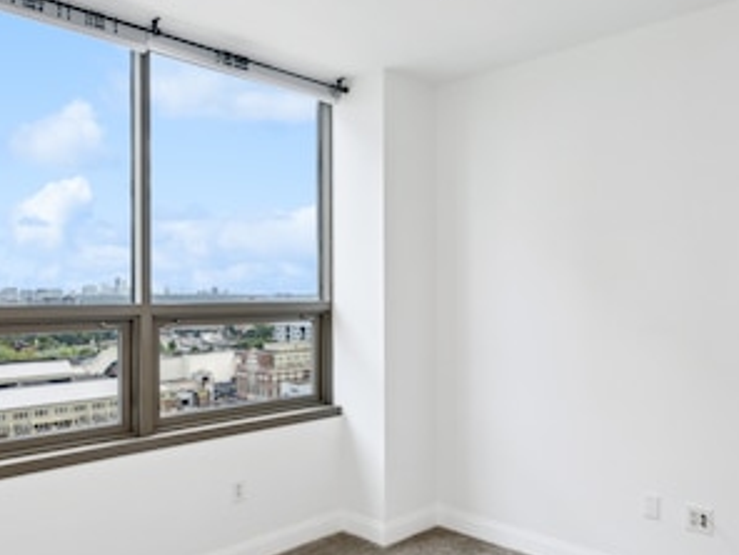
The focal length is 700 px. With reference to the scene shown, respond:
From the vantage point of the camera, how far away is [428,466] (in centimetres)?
405

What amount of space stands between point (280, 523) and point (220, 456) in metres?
0.55

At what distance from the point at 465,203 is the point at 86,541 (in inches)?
98.7

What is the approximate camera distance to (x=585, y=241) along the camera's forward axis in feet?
11.2

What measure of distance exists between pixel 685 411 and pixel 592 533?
2.61 ft

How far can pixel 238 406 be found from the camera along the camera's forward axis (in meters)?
3.73

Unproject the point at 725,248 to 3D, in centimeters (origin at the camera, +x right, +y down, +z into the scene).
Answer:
(152, -12, 294)

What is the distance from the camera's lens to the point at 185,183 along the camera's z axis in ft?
11.5

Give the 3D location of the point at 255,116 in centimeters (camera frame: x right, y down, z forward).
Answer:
(-60, -85, 381)

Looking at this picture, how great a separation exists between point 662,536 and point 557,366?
91 centimetres

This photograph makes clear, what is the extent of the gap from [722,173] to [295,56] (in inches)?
83.3

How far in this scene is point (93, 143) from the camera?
127 inches

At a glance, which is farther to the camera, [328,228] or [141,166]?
[328,228]

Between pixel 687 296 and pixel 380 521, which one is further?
pixel 380 521

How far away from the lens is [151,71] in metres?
3.35

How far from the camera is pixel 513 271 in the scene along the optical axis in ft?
12.2

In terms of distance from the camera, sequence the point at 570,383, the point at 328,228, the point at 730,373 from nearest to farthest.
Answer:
the point at 730,373 → the point at 570,383 → the point at 328,228

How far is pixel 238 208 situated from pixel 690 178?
2206mm

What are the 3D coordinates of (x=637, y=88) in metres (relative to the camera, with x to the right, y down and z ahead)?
(1.25, -0.87, 3.23)

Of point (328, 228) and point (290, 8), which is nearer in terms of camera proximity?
point (290, 8)

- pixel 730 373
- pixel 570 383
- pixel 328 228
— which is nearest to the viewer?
pixel 730 373

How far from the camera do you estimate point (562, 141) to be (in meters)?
3.52

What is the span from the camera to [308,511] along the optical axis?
3840 millimetres
